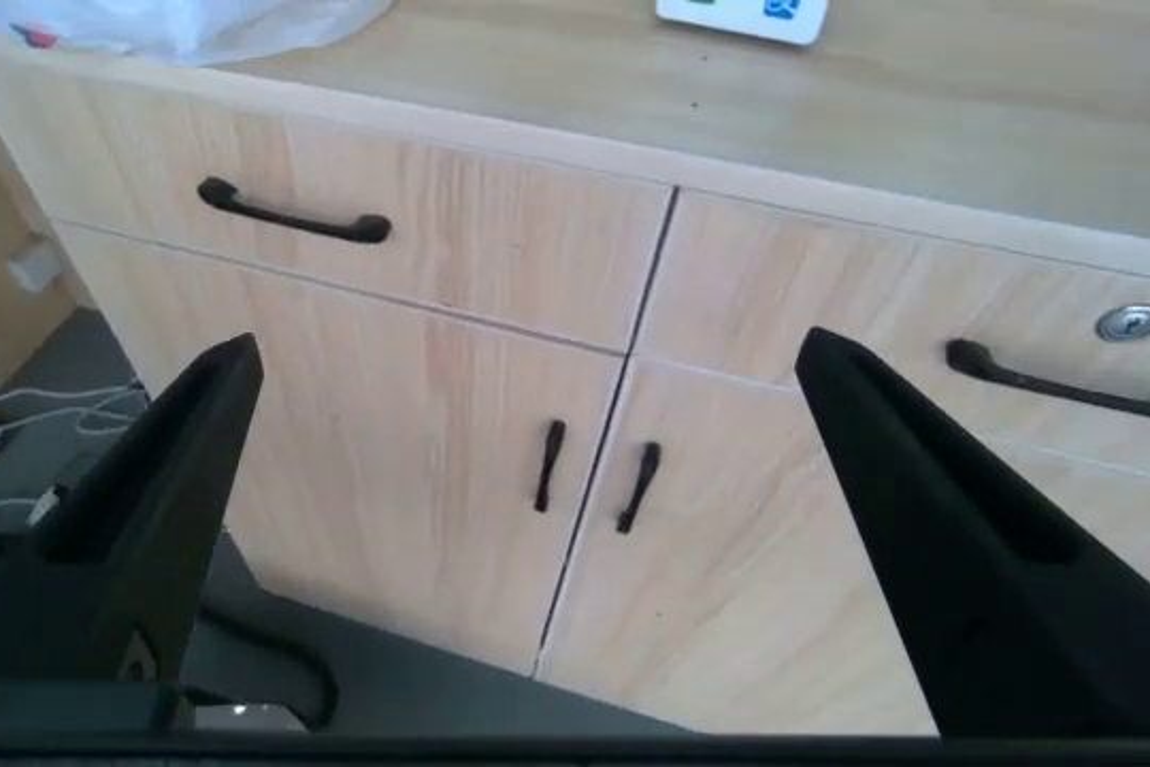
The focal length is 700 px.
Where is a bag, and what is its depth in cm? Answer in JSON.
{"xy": [194, 33], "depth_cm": 32.0}
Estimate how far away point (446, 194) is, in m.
0.402
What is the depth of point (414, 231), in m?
0.430
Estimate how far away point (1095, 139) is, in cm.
36.5
